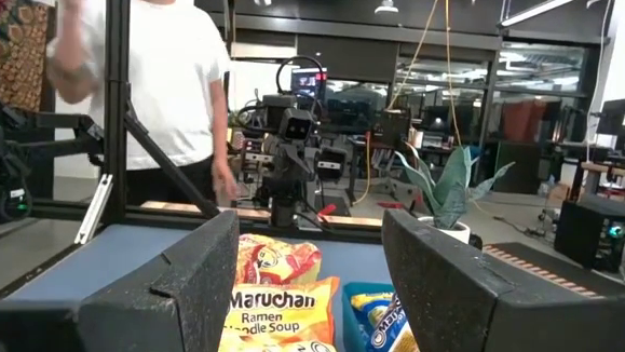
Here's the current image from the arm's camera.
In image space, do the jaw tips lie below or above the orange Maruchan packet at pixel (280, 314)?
above

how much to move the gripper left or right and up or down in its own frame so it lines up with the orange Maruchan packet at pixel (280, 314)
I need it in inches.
0.6 inches left, 6.4 inches down

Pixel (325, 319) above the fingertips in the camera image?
no

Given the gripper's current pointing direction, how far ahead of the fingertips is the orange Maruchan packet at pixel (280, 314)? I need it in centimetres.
13.7 centimetres

